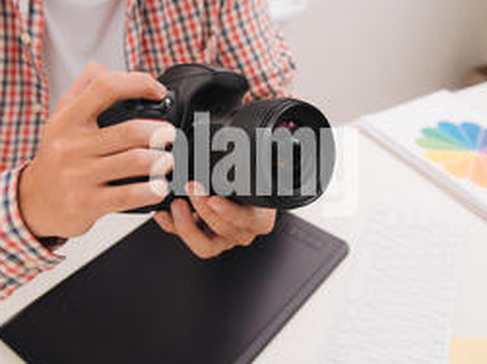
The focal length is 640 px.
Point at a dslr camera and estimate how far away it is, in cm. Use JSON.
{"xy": [235, 140], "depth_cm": 39.9}
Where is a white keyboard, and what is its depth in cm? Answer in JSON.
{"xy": [398, 310], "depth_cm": 50.0}
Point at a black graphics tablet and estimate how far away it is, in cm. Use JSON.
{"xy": [167, 326], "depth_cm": 46.9}
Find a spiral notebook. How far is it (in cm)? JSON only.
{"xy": [482, 157], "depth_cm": 65.8}
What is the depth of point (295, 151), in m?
0.403
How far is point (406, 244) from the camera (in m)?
0.557
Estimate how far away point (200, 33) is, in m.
0.710
